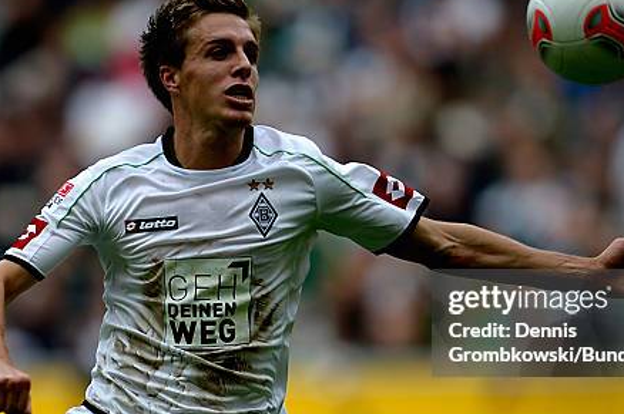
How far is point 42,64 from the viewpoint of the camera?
28.4 m

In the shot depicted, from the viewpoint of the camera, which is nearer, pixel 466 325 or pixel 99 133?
pixel 466 325

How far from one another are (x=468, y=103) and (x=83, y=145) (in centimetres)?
303

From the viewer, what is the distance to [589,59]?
13.9m

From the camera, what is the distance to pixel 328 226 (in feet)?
41.0

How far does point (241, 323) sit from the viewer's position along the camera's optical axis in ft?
39.4

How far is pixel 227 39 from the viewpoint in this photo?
12328 millimetres

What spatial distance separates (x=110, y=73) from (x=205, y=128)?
15338mm

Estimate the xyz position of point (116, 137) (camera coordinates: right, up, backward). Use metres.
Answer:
(-1.48, 0.53, -26.43)

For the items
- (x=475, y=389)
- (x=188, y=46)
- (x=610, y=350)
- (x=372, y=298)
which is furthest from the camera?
(x=372, y=298)

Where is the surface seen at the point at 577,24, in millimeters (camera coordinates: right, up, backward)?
(1055, 724, -13837)

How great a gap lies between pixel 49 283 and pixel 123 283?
11429 mm

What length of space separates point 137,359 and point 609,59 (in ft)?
9.22

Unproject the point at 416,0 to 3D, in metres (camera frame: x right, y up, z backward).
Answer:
(0.82, 1.61, -27.17)

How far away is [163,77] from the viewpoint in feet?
41.6

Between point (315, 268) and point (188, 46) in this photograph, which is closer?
point (188, 46)

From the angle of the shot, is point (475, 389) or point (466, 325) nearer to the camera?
point (466, 325)

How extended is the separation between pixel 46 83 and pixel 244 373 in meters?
16.0

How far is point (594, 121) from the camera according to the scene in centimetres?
2447

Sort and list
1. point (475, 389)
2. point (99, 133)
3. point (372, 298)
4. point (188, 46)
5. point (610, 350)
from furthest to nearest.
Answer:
point (99, 133) > point (372, 298) > point (475, 389) > point (610, 350) > point (188, 46)

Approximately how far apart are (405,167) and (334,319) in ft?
7.76

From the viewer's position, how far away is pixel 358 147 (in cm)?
2497

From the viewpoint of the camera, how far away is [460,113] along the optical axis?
25.4 m
